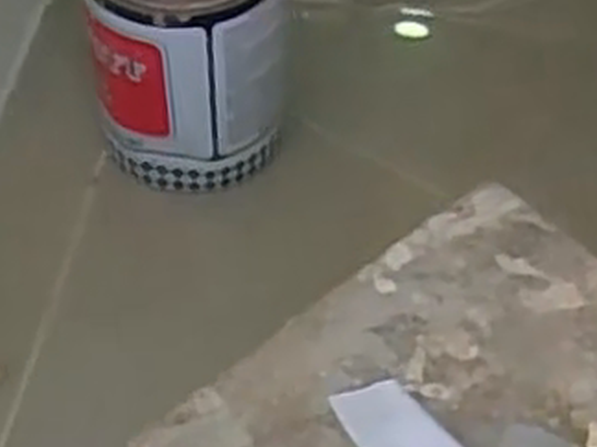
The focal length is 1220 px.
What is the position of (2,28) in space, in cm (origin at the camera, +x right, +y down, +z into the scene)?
(-29.0, -19.1, 121.6)

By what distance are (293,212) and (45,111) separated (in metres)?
0.251

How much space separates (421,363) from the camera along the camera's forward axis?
0.524m

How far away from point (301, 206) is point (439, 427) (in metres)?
0.559

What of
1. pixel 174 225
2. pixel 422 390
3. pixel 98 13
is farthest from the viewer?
pixel 174 225

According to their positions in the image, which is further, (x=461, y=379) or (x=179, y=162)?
(x=179, y=162)

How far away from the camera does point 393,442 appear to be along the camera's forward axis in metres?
0.494

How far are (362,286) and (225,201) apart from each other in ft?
1.656

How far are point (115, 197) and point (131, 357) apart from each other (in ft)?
0.550

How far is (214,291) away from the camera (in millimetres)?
992

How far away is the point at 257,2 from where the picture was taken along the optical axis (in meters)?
0.948

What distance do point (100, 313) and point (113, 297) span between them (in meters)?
0.019

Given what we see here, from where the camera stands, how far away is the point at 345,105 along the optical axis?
3.516ft

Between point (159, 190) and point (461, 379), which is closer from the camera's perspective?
point (461, 379)

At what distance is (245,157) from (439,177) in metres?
0.175

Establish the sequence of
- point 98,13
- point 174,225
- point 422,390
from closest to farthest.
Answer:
point 422,390 < point 98,13 < point 174,225

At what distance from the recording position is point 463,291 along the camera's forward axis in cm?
54.6

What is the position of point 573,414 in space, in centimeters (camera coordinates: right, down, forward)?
(11.6, 8.0, 51.0)

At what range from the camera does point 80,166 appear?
1.076 metres

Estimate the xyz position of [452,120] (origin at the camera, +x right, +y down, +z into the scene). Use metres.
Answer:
(0.135, -0.090, 1.087)

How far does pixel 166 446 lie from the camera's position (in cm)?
49.9

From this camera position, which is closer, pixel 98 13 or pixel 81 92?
pixel 98 13

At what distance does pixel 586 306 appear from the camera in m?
0.543
